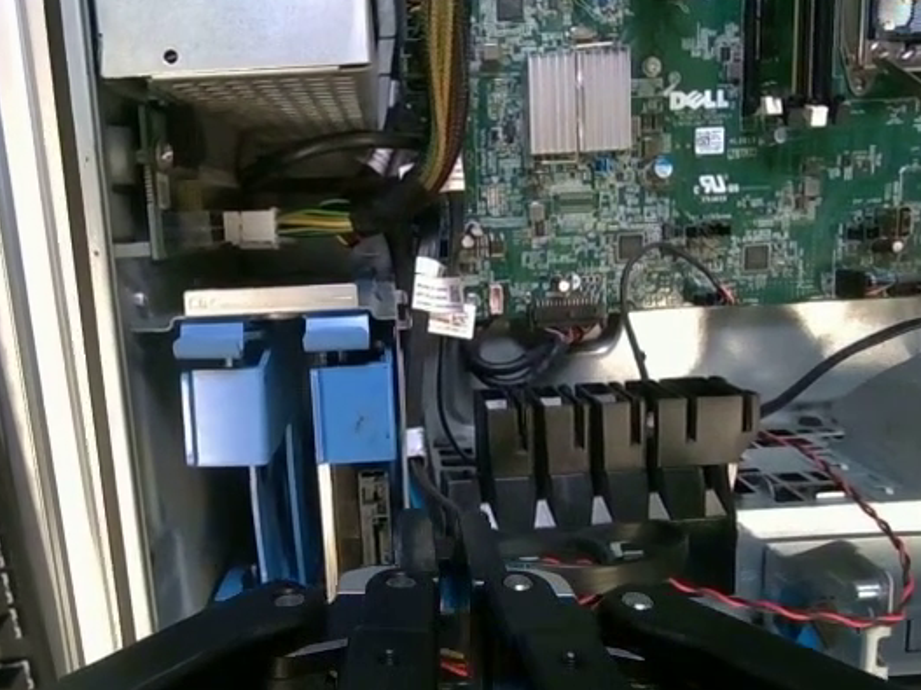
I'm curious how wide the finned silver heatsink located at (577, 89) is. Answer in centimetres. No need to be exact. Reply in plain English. To fit around the finned silver heatsink located at (577, 89), the fingers should spread 4 centimetres.
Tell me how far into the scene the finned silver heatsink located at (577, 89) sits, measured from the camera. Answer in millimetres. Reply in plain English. The finned silver heatsink located at (577, 89) appears at a camera distance of 294 millimetres.
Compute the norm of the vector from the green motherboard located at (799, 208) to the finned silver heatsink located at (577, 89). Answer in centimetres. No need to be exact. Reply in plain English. The 3D distance between the green motherboard located at (799, 208) and the finned silver heatsink located at (577, 89) comes to 12 centimetres.
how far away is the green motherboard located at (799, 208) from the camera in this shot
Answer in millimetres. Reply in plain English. The camera sees the green motherboard located at (799, 208) at a depth of 311 millimetres.
